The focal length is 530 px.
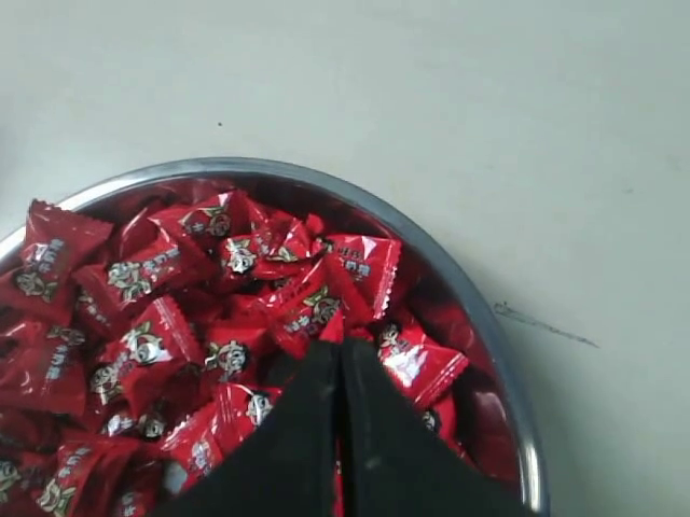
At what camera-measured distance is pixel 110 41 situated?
11.72 inches

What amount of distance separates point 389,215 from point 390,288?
0.027 m

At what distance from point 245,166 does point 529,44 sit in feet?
0.529

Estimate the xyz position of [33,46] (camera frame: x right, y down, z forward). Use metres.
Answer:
(-0.174, -0.106, 0.301)

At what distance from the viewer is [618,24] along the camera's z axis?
0.273 m

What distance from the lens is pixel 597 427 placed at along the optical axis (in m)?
0.202

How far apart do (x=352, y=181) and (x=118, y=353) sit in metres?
0.124

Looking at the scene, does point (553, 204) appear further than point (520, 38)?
No

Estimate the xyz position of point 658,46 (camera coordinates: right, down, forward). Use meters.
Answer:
(0.156, -0.094, 0.265)

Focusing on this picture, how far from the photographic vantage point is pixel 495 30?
0.277 metres

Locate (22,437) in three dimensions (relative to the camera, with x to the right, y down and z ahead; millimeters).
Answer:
(-115, 73, 193)

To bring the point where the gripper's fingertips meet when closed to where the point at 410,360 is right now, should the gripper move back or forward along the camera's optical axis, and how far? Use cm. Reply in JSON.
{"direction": "forward", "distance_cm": 7.8}

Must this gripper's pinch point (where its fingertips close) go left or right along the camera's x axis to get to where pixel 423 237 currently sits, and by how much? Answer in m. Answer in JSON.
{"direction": "right", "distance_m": 0.030}

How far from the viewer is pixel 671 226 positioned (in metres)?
0.230

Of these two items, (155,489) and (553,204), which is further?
(553,204)

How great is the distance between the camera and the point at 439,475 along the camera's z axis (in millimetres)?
68

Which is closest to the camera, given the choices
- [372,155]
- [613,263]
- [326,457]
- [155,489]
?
[326,457]

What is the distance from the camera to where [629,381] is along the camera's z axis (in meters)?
0.207

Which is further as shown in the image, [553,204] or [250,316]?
[553,204]

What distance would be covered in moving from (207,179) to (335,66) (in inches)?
4.01

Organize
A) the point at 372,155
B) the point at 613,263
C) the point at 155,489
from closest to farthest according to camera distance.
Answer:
the point at 155,489, the point at 613,263, the point at 372,155

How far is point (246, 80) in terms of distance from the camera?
0.918ft

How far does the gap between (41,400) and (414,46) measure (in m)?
0.231

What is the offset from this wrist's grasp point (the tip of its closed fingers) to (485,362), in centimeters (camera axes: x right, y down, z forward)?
(5.0, 1.2, 6.3)

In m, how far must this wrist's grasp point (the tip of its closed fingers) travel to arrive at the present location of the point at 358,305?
0.079

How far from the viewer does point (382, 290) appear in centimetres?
20.1

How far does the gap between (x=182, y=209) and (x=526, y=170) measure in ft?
0.505
